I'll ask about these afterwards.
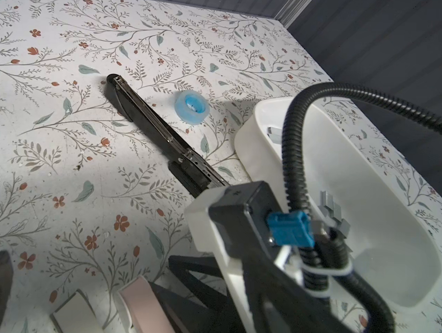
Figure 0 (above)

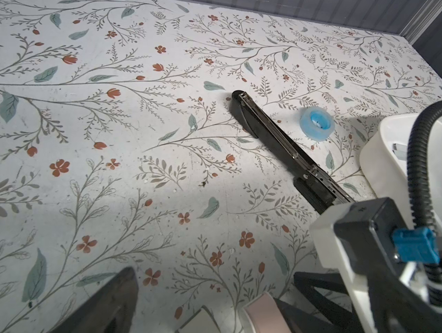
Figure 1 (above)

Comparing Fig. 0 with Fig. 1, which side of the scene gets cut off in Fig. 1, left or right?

right

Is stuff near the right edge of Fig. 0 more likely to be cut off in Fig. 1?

yes

